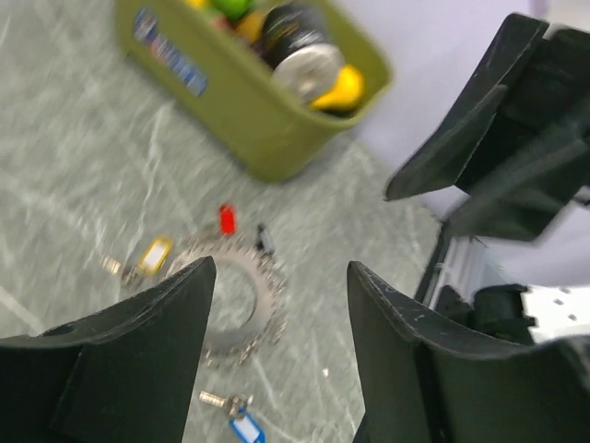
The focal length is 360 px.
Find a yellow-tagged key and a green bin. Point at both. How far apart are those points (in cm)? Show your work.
Yellow-tagged key: at (152, 260), depth: about 40.8 cm
Green bin: at (271, 131), depth: about 44.4 cm
Difference in the image plane: about 20.4 cm
Depth difference = 44.4 - 40.8 = 3.6 cm
Straight-line distance = sqrt(difference in the image plane^2 + depth difference^2) = sqrt(20.4^2 + 3.6^2) = 20.7 cm
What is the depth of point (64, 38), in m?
0.486
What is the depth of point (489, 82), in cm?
19.2
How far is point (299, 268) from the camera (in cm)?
50.9
